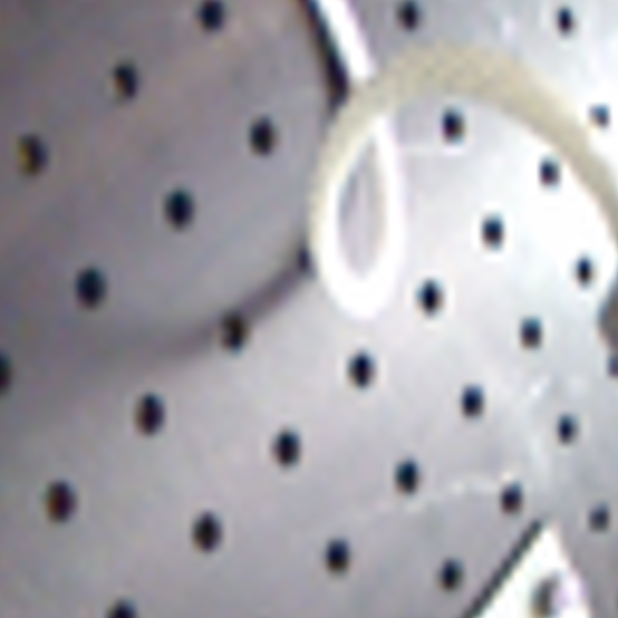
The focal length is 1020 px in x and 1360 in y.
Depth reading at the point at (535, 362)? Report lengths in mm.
277

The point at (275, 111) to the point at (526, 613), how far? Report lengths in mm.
124

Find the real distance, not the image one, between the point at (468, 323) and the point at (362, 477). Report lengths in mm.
44

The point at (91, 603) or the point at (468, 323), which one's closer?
point at (91, 603)

